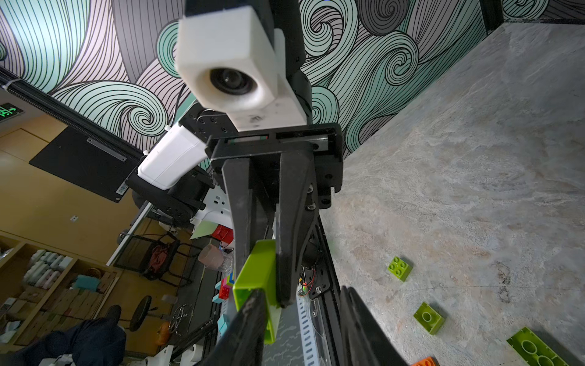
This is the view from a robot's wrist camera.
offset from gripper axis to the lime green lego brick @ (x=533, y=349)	29.0 cm right / 20.1 cm down.
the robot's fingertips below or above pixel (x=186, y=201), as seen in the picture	Below.
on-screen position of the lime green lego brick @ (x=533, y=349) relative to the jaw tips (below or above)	Below.
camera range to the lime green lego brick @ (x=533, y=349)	25.4 cm.
